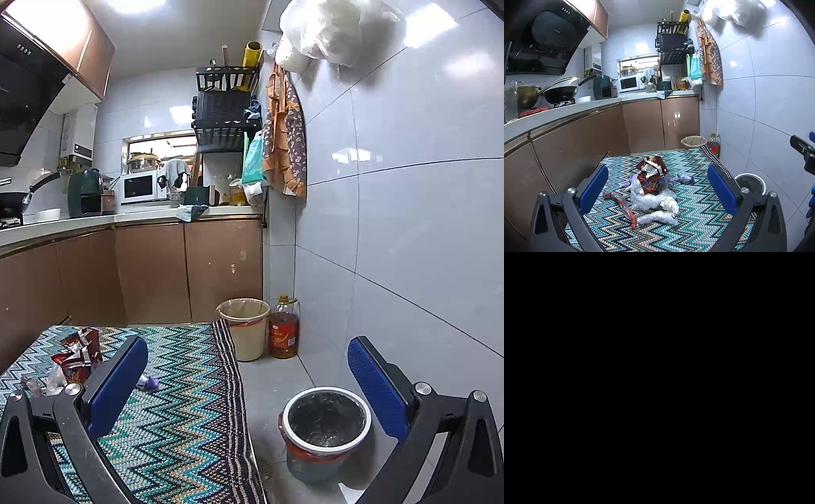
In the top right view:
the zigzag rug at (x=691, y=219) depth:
249 mm.
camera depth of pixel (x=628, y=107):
1325 mm.
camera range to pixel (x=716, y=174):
91 mm.
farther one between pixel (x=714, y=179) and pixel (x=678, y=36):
Pixel (x=678, y=36).
